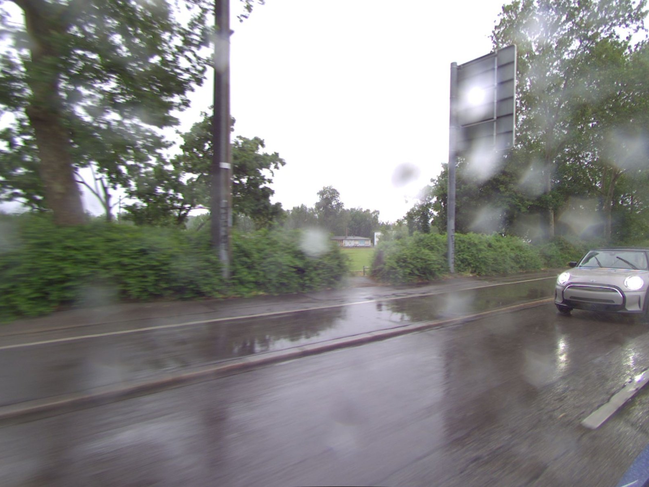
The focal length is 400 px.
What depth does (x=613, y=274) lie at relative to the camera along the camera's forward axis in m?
7.63

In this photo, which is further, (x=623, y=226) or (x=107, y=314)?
(x=623, y=226)

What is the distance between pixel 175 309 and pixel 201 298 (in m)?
1.08

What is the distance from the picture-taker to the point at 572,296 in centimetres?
797

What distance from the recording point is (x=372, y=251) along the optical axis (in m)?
15.5

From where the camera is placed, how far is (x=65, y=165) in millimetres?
7798

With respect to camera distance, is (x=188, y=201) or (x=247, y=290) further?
(x=188, y=201)

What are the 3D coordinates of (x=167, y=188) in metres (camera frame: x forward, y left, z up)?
(14.06, 5.36, 1.83)

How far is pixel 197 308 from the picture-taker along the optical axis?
25.5 ft

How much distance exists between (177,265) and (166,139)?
3.09 meters

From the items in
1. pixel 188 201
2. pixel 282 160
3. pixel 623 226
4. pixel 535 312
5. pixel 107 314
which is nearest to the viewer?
pixel 107 314

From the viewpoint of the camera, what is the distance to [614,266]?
8177 mm

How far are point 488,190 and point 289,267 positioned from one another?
17617 millimetres

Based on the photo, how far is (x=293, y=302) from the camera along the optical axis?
8.72 m

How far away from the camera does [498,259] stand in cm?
1652

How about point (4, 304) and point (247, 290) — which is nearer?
point (4, 304)

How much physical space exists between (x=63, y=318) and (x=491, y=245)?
1488 centimetres

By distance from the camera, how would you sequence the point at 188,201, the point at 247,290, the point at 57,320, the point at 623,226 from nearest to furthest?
the point at 57,320, the point at 247,290, the point at 188,201, the point at 623,226

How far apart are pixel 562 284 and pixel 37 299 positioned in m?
9.91

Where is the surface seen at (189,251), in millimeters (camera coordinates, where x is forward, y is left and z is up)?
(8836, 2894, -173)

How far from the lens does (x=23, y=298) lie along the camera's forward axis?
21.3ft

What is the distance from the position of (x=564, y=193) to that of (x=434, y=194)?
7710mm

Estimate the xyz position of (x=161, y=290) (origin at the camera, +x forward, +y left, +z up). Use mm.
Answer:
(8224, 3246, -898)
